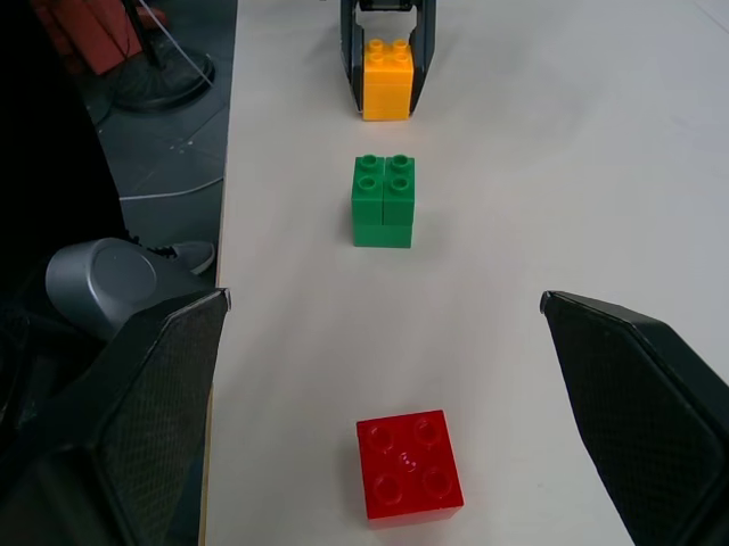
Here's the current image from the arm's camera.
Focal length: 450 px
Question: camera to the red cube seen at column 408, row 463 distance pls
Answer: 14.5 centimetres.

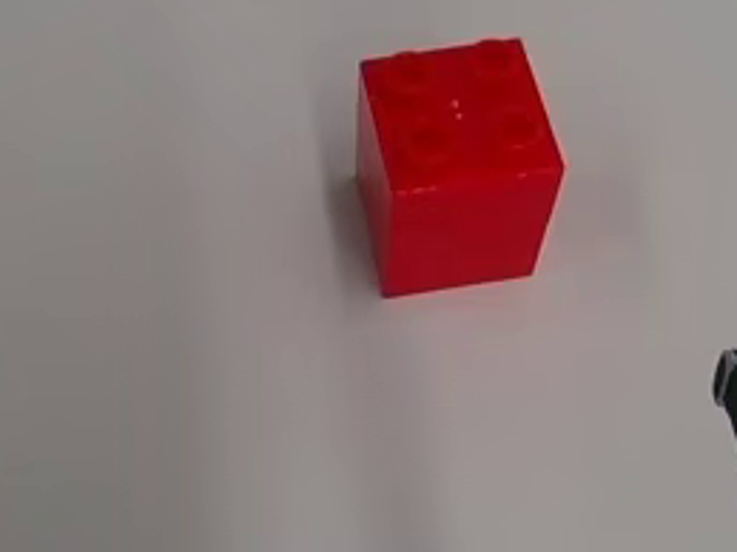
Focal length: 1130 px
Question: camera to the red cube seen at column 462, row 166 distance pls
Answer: 19.5 centimetres.

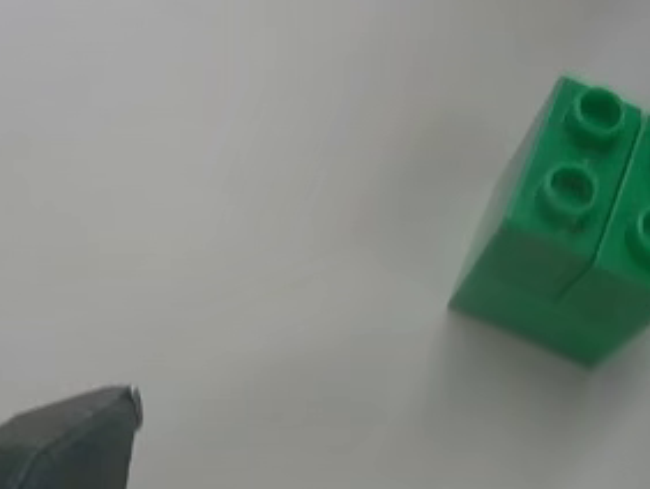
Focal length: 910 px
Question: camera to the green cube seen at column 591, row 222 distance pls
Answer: 14.7 centimetres.

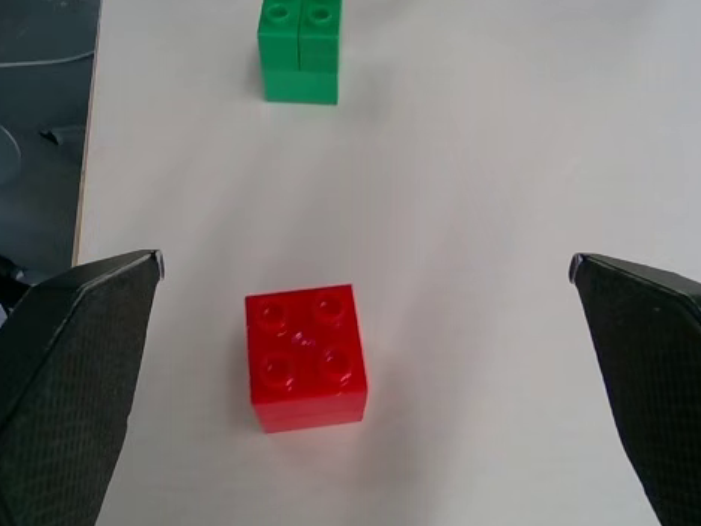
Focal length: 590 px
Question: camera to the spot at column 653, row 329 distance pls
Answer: 8.0 centimetres.

